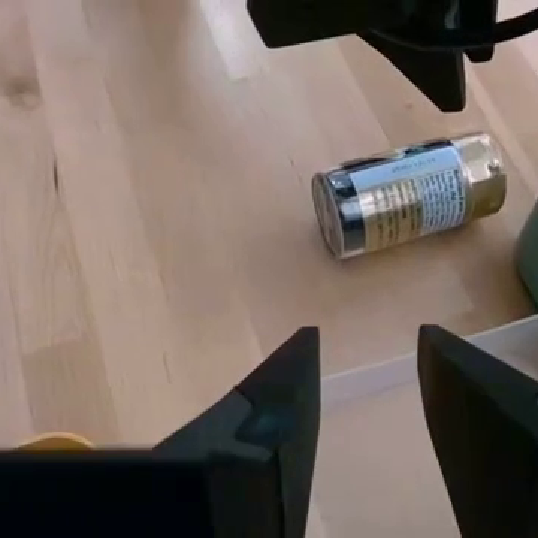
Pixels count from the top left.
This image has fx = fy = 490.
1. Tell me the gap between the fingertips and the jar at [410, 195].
Approximately 0.195 m
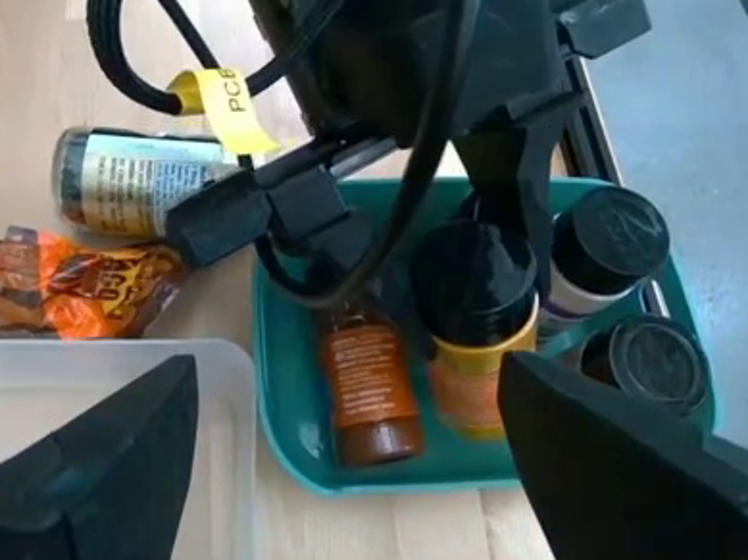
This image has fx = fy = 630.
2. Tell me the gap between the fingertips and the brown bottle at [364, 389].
Approximately 0.202 m
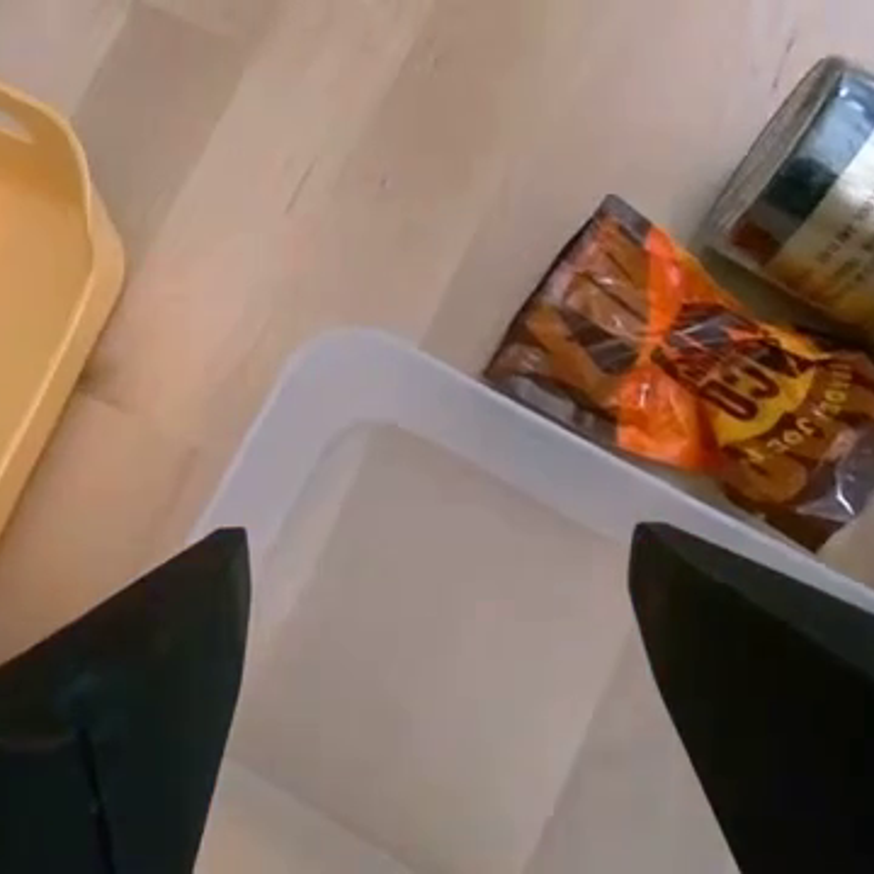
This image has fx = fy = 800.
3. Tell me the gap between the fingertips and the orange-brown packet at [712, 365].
Approximately 0.151 m
